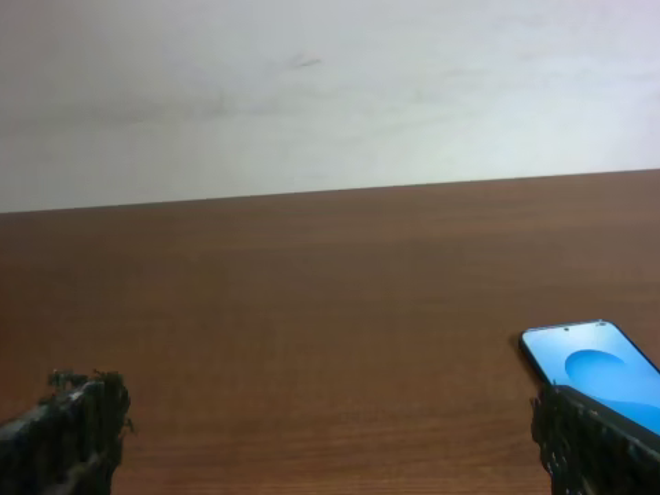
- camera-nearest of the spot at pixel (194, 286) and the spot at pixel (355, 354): the spot at pixel (355, 354)
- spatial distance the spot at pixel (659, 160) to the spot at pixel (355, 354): 21 inches
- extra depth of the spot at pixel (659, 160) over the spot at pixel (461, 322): 9 inches
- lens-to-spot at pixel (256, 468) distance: 11 inches
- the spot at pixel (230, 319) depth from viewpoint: 16 inches
